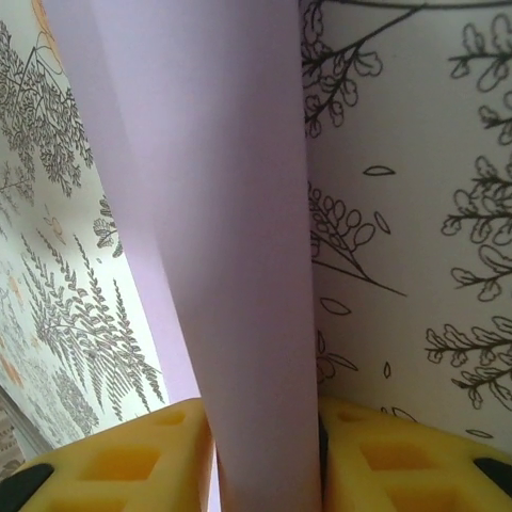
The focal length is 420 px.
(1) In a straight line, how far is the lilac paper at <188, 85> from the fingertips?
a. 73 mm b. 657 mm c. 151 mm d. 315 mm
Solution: a
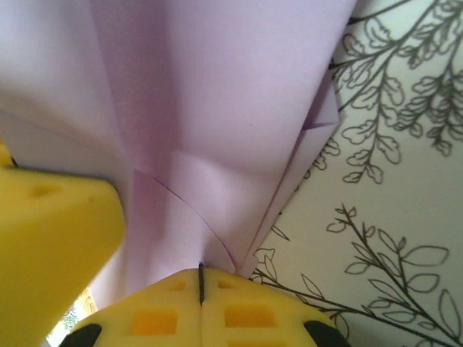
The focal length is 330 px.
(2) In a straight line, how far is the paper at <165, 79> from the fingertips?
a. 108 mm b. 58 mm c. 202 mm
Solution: b
